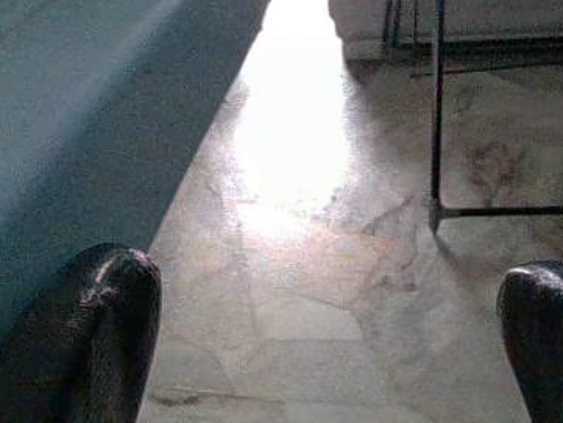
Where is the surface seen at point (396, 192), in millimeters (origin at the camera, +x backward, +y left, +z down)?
(-1290, -235, -37)

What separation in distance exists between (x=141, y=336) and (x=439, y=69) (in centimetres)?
107.7

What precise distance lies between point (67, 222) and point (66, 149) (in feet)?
0.037

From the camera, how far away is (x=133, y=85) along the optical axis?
12.6 centimetres

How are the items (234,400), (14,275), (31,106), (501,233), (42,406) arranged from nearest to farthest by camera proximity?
(42,406), (14,275), (31,106), (234,400), (501,233)

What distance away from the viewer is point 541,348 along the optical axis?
0.088m

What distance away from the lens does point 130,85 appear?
0.407 ft

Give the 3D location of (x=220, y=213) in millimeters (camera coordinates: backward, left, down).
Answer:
(-1264, 120, 4)

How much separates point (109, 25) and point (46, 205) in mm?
62

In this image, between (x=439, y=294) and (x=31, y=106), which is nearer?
(x=31, y=106)

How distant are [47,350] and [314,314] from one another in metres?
0.970

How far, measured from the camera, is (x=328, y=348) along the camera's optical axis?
0.963 metres

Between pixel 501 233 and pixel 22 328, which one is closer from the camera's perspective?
pixel 22 328

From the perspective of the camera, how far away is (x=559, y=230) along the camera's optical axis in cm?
117.1

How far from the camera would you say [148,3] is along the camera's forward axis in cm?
15.3

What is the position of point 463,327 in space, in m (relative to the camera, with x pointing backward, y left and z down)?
(-0.987, -0.288, 0.182)

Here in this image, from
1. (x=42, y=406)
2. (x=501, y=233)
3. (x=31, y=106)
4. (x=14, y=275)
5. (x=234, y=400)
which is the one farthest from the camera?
(x=501, y=233)

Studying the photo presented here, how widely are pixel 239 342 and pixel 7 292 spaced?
0.918 m

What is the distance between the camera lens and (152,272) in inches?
3.81

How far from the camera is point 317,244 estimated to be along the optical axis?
1.172 m

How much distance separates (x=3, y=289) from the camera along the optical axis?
8.2 centimetres

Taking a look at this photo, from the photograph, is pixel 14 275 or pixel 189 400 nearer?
pixel 14 275
